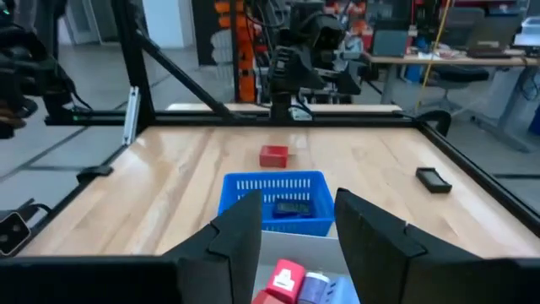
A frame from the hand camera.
Prompt: If you measured from the camera, would the red charger block seen at (272, 155) or the blue basket seen at (293, 185) be closer?
Response: The blue basket.

Prompt: the red charger block seen at (272, 155) how wide
Response: 5.4 centimetres.

